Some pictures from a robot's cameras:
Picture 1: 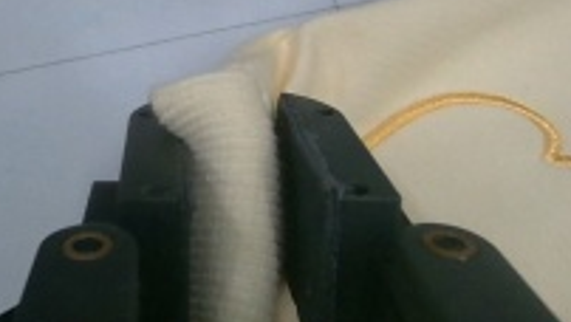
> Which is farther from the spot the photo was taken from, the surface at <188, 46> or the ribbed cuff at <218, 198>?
The surface at <188, 46> is the farther one.
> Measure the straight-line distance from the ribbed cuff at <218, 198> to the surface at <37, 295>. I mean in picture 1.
They're about 0.03 meters apart.
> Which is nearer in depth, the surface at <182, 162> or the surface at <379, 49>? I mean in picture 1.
The surface at <182, 162> is closer to the camera.
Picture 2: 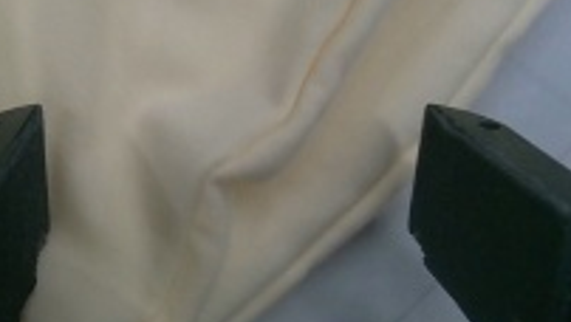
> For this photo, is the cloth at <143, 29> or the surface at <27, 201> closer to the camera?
Closer: the surface at <27, 201>
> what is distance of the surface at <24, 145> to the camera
Looks like 0.08 meters.
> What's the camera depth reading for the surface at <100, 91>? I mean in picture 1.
It's 0.13 meters away.
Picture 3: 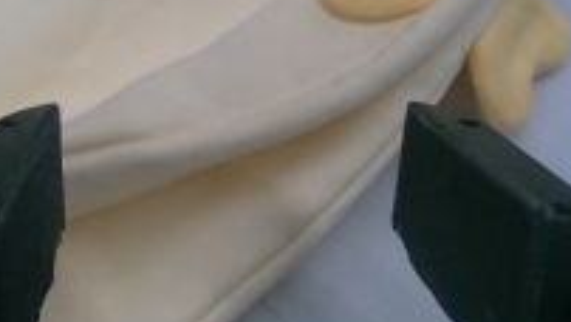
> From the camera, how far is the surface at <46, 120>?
Looks like 0.09 meters.
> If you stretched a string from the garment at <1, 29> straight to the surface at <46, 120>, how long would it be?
My estimate is 0.08 meters.
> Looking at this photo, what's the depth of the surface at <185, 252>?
Close to 0.15 meters.
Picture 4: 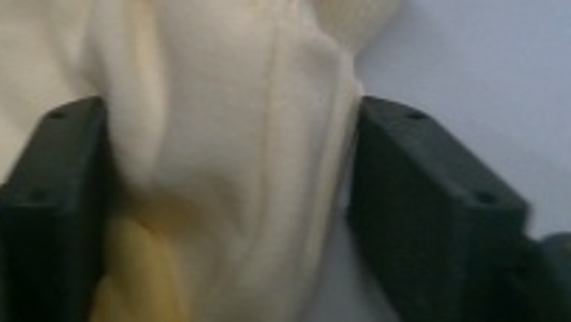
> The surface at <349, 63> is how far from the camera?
Roughly 0.09 meters from the viewpoint.
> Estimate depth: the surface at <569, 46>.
Somewhere near 0.12 meters.
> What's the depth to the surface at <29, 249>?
Somewhere near 0.07 meters.
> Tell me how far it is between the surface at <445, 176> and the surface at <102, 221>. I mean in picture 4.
Close to 0.05 meters.
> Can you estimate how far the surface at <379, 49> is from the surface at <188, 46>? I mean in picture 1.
Around 0.05 meters, point to point.
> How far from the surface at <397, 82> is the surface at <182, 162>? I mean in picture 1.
Somewhere around 0.05 meters.
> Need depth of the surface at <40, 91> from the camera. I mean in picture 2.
Roughly 0.11 meters.
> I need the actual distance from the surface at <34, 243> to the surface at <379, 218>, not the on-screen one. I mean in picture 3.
Somewhere around 0.10 meters.
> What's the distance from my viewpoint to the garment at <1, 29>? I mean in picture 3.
Maybe 0.15 meters.
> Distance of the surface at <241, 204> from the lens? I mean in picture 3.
The camera is 0.15 meters from the surface at <241, 204>.
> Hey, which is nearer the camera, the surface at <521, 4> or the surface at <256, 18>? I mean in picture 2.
The surface at <256, 18> is in front.
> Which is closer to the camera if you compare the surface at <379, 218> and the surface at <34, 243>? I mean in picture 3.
Should be the surface at <34, 243>.
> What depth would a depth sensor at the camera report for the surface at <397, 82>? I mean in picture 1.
Roughly 0.12 meters from the viewpoint.
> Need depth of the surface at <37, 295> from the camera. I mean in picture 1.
Close to 0.06 meters.
